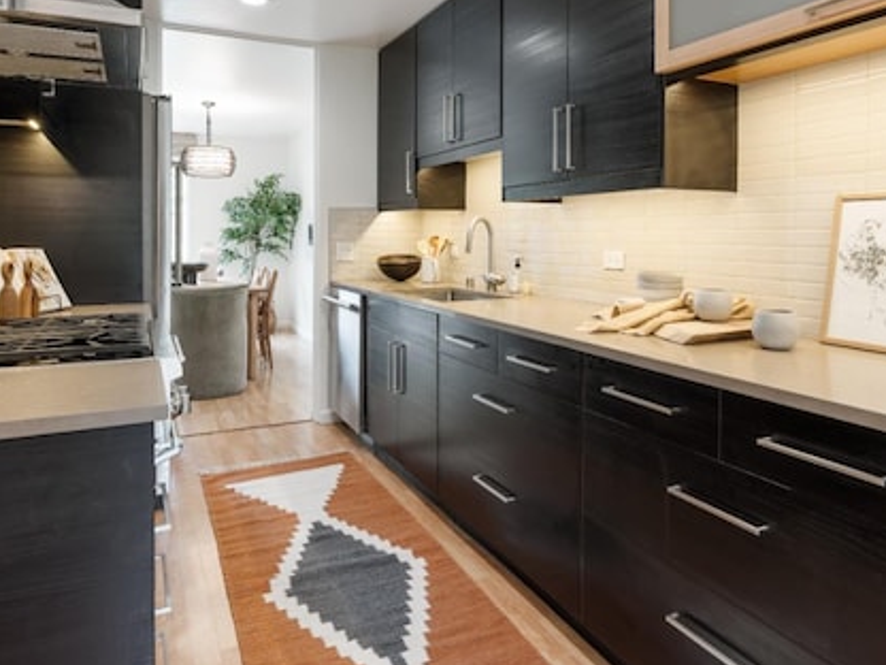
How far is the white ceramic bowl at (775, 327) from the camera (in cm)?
169.5
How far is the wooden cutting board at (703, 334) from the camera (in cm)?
184.2
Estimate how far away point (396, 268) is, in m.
3.99
